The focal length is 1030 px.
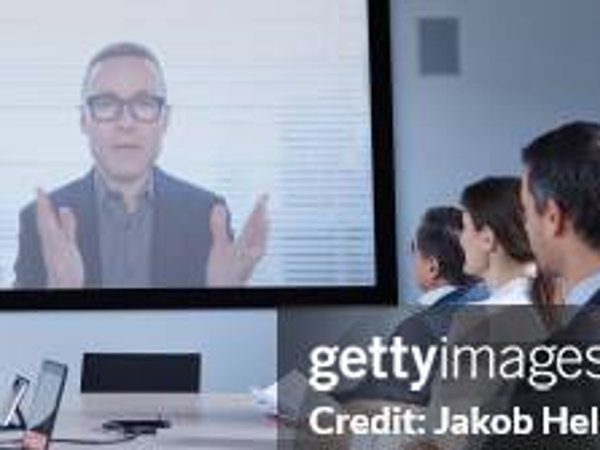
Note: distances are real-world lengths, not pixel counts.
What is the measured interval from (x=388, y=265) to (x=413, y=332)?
235 cm

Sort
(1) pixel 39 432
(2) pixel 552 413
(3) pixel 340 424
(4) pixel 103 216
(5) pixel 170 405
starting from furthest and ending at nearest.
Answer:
(4) pixel 103 216 > (5) pixel 170 405 > (3) pixel 340 424 > (1) pixel 39 432 > (2) pixel 552 413

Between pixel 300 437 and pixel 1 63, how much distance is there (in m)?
3.69

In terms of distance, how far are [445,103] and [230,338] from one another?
1800 millimetres

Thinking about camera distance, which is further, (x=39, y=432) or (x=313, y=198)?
(x=313, y=198)

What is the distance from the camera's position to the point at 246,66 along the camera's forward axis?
232 inches

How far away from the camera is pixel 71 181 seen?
5709 millimetres

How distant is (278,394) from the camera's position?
133 inches

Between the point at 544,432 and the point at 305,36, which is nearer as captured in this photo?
the point at 544,432

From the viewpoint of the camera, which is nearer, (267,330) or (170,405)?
(170,405)

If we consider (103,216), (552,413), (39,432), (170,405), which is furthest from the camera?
(103,216)

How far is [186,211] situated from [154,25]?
1.07 metres

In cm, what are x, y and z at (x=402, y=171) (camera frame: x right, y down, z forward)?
(56, -30, 598)

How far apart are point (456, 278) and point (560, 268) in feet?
6.64

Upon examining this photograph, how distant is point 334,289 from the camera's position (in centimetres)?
585

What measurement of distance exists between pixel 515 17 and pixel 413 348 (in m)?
3.16

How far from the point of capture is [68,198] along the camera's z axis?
18.7 ft

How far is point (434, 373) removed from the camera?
130 inches

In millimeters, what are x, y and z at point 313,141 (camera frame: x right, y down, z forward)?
(64, -472, 5911)

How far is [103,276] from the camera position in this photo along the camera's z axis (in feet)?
18.7

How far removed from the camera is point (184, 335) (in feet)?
18.7

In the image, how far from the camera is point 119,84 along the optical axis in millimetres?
5777

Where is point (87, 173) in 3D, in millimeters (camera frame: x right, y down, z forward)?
(-1201, -289, 5735)
